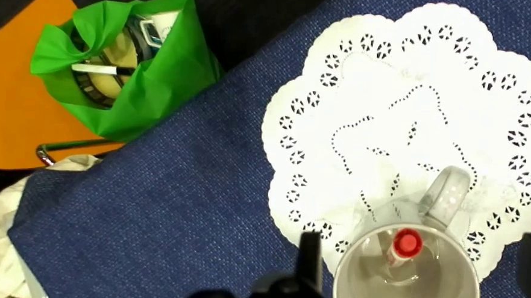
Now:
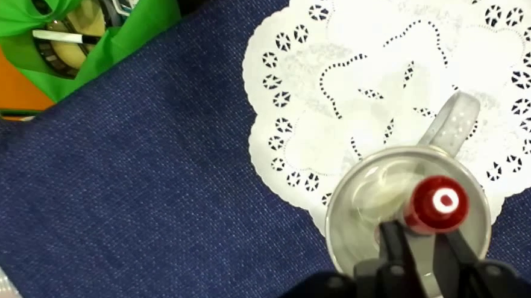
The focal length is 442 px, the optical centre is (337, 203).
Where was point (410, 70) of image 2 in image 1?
[413, 130]
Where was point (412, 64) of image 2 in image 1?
[415, 124]
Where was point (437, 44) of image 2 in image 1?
[437, 106]
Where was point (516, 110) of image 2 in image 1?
[512, 166]
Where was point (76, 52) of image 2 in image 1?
[112, 83]
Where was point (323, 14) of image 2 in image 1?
[333, 81]
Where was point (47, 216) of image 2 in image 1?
[93, 261]
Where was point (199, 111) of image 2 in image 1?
[224, 169]
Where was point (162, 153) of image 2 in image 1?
[192, 205]
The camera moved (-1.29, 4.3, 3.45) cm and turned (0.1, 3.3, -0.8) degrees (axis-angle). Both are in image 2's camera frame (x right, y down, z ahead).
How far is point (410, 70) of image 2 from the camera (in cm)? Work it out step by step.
Match in image 1: (413, 130)
Lens distortion: small
Corrected for the turn = (413, 130) rotated by (-0.1, -3.3, 0.8) degrees = (388, 132)
Shift in y = 132 - 70 = 62 px
Pixels from centre = 132 - 203 = -71 px
Depth = (focal length * move down - pixels from centre * move ahead) / shift = (442 * 4.3 - (-71) * 3.45) / 62 = (1900.6 - (-244.95)) / 62 = 2145.55 / 62 = 34.6 cm
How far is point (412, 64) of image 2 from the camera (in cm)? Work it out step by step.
Match in image 1: (415, 124)
Lens distortion: small
Corrected for the turn = (415, 124) rotated by (-0.1, -3.3, 0.8) degrees = (390, 126)
Shift in y = 126 - 64 = 62 px
Pixels from centre = 126 - 203 = -77 px
Depth = (focal length * move down - pixels from centre * move ahead) / shift = (442 * 4.3 - (-77) * 3.45) / 62 = (1900.6 - (-265.65)) / 62 = 2166.25 / 62 = 34.9 cm
